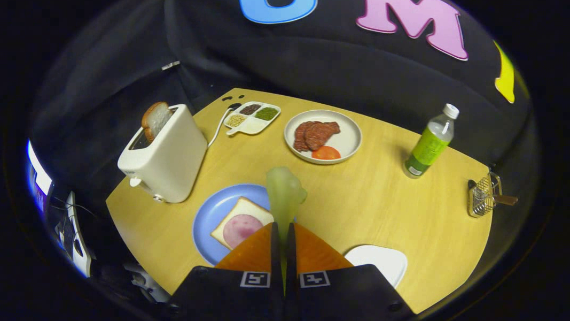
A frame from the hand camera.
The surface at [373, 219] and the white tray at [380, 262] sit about 10.5 centimetres from each other.
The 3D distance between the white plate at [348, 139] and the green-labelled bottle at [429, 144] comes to 22.5 centimetres.
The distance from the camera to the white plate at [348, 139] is 45.1 centimetres.
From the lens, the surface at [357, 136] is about 44.0 centimetres away.
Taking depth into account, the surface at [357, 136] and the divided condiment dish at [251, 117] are 33.0 centimetres apart.
